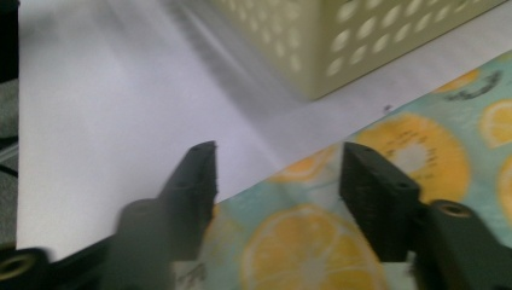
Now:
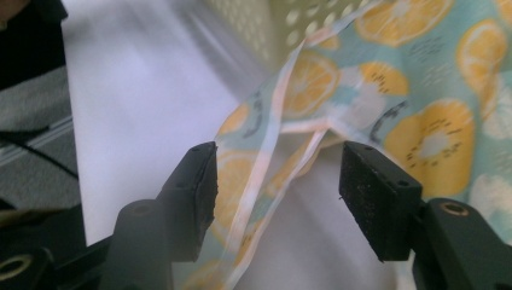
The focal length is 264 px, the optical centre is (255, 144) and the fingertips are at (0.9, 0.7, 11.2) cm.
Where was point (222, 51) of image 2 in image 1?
[228, 57]
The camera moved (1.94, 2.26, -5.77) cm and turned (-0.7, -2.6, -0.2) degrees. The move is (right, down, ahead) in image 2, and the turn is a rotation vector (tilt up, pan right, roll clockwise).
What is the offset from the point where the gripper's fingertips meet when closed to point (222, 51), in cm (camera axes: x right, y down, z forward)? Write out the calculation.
Match in image 1: (228, 57)
Lens distortion: small
With the camera's turn undone = (228, 57) rotated by (0.7, 2.6, 0.2) degrees = (240, 54)
Disparity in x = 240 - 222 = 18 px
Pixels from centre = 240 - 255 = -15 px
Depth = (focal length * move right - pixels from centre * move ahead) / disparity = (264 * 1.94 - (-15) * (-5.77)) / 18 = (512.16 - 86.55) / 18 = 425.61 / 18 = 23.6 cm
Right of the camera = (x - centre x) * depth / focal length = (222 - 255) * 23.6 / 264 = -3.0 cm
Down from the camera = (y - centre y) * depth / focal length = (51 - 144) * 23.6 / 264 = -8.3 cm
From the fingertips = (right, down, depth) - fingertips = (-3.0, -8.3, 23.6) - (0.9, 0.7, 11.2) = (-3.9, -9.0, 12.4) cm
If I closed now, would that point be between the fingertips? no
